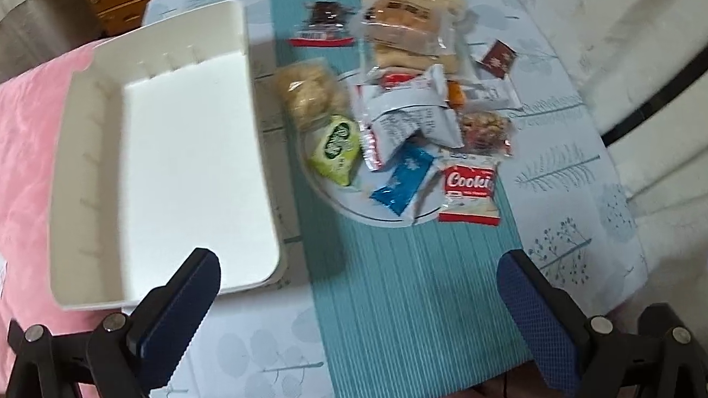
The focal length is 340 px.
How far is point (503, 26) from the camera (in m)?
0.470
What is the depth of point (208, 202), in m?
0.329
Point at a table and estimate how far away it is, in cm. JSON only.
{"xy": [563, 170], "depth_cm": 36.8}
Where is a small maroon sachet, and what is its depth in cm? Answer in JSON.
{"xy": [499, 58], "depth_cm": 41.5}
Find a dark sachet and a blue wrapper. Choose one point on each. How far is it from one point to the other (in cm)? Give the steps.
Dark sachet: at (321, 26), depth: about 43.5 cm
Blue wrapper: at (403, 181), depth: about 33.1 cm
Difference in the image plane: about 22.6 cm
Depth difference = 43.5 - 33.1 = 10.4 cm
Straight-line distance = sqrt(difference in the image plane^2 + depth difference^2) = sqrt(22.6^2 + 10.4^2) = 24.9 cm
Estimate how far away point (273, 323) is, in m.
0.284
